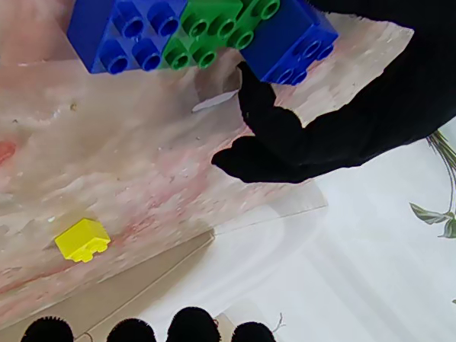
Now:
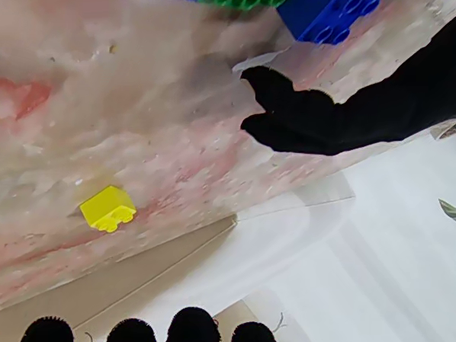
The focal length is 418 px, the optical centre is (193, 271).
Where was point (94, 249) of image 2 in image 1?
[74, 274]
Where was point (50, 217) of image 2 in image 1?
[26, 252]
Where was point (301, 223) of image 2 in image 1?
[277, 234]
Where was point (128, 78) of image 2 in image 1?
[91, 128]
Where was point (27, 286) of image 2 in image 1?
[8, 314]
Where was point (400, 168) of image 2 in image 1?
[371, 175]
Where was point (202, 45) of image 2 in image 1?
[160, 94]
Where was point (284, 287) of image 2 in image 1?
[264, 298]
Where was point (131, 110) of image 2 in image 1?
[97, 153]
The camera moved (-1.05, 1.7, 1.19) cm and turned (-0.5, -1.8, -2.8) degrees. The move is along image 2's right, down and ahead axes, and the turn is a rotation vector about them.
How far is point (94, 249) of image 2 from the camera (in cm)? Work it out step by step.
Same point in image 1: (74, 274)
Lens distortion: small
Corrected for the turn = (74, 274) rotated by (0.5, 1.8, 2.8) degrees = (88, 265)
Parallax in y = 265 - 249 = 16 px
Pixels from centre = 265 - 271 = -6 px
Depth = (focal length · move down - pixels from centre · move ahead) / parallax = (418 · 1.7 - (-6) · 1.19) / 16 = (710.6 - (-7.14)) / 16 = 717.74 / 16 = 44.9 cm
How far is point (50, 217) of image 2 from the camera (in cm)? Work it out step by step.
Same point in image 1: (26, 252)
Lens distortion: small
Corrected for the turn = (26, 252) rotated by (0.5, 1.8, 2.8) degrees = (42, 241)
Parallax in y = 241 - 217 = 24 px
Pixels from centre = 241 - 271 = -30 px
Depth = (focal length · move down - pixels from centre · move ahead) / parallax = (418 · 1.7 - (-30) · 1.19) / 24 = (710.6 - (-35.7)) / 24 = 746.3 / 24 = 31.1 cm
